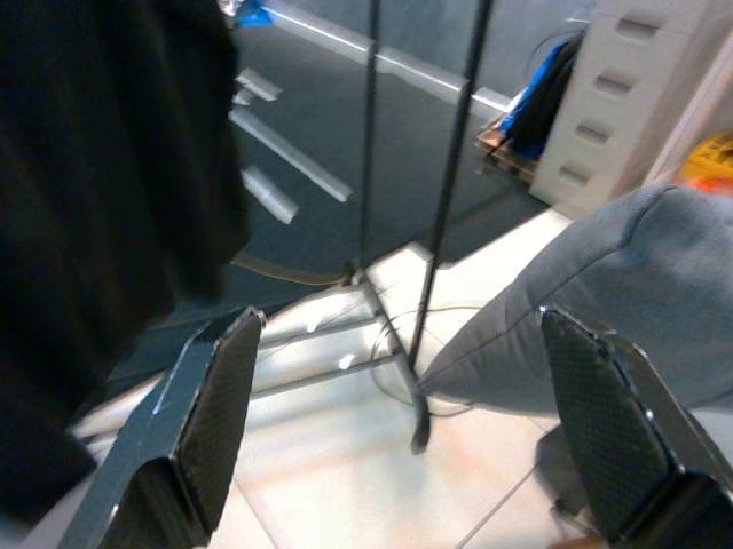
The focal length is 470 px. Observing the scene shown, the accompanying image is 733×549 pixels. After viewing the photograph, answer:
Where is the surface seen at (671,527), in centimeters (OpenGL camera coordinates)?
(4.4, -3.7, -6.9)

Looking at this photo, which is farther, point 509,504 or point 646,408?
point 509,504

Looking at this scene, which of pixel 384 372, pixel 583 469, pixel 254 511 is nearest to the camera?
pixel 583 469

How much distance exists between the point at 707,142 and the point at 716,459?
1536 mm

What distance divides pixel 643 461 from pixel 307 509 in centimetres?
86.0

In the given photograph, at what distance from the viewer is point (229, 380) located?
86 mm

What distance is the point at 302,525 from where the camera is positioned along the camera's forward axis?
0.81 meters

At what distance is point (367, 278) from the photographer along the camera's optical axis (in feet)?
3.79

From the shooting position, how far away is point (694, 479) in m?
0.06

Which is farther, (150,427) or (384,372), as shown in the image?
(384,372)

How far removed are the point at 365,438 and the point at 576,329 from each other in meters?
0.87

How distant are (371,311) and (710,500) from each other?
104.2 centimetres

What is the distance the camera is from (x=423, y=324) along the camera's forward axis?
0.79m

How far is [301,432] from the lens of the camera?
92.0 centimetres

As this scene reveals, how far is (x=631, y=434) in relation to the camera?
0.08 m

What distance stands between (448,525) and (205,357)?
0.86 metres

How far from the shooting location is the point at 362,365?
101.0 cm

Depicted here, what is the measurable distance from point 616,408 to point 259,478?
890 mm

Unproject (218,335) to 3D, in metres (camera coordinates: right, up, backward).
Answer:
(-0.029, -0.012, -0.089)

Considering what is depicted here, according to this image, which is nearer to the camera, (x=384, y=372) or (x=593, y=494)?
(x=593, y=494)

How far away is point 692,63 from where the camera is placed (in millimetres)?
1120

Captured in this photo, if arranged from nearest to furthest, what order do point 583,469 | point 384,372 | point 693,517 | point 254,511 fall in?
point 693,517, point 583,469, point 254,511, point 384,372

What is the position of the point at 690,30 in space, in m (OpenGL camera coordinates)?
(0.710, 0.542, -1.038)
